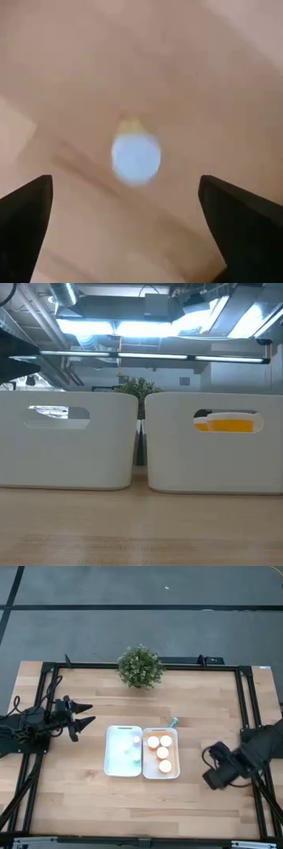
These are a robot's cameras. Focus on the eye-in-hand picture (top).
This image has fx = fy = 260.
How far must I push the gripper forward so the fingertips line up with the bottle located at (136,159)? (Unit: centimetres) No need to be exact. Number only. 3
